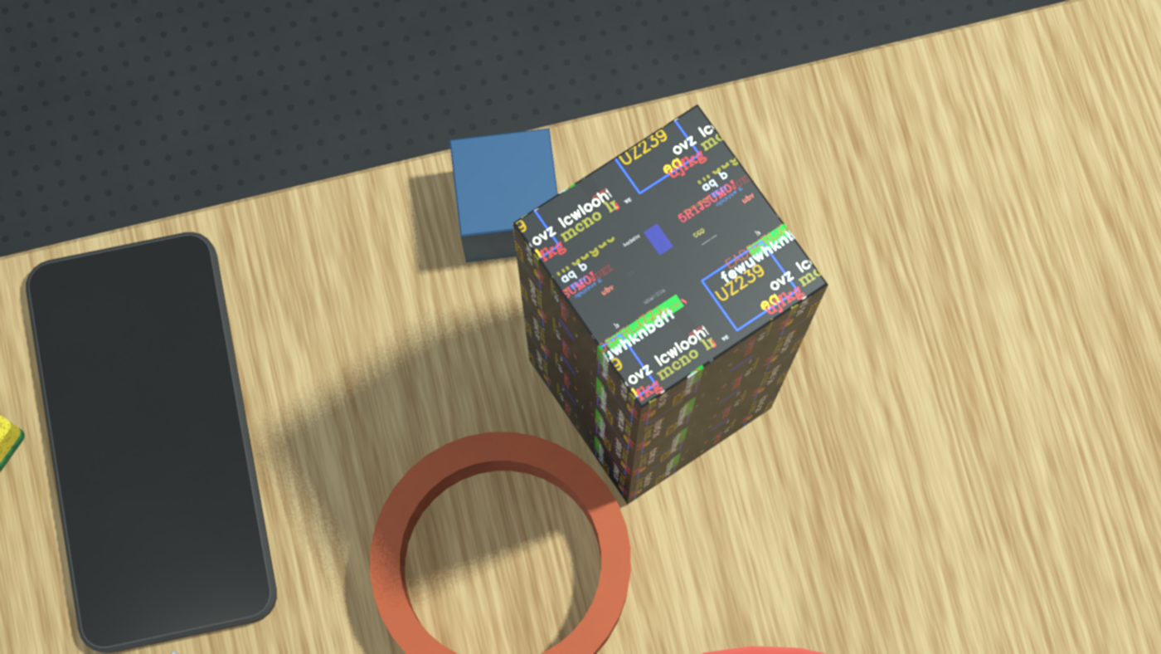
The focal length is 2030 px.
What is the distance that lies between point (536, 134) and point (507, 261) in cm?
5.7

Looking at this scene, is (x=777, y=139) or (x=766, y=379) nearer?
(x=766, y=379)

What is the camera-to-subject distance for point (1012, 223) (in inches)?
32.18

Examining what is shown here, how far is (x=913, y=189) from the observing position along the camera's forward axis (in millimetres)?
821

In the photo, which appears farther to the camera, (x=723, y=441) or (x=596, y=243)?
(x=723, y=441)

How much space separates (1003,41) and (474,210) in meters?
0.234

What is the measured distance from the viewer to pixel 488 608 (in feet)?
2.564

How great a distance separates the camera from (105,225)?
1546 mm

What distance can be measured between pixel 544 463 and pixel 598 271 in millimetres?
173

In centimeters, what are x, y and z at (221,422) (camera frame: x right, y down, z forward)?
(-14.0, 3.7, 79.0)

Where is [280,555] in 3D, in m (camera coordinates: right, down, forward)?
(-0.116, 0.089, 0.786)

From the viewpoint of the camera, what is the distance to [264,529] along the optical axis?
2.568 feet

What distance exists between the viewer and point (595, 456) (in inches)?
31.19

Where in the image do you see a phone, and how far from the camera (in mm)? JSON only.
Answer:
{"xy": [149, 443], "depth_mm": 788}

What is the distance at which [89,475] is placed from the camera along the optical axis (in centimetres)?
78.6

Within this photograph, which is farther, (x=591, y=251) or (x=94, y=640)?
(x=94, y=640)

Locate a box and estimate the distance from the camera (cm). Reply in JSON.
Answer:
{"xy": [663, 301], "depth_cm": 61.0}

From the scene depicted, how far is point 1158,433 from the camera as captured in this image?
31.38 inches

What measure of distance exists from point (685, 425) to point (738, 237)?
9.9 cm
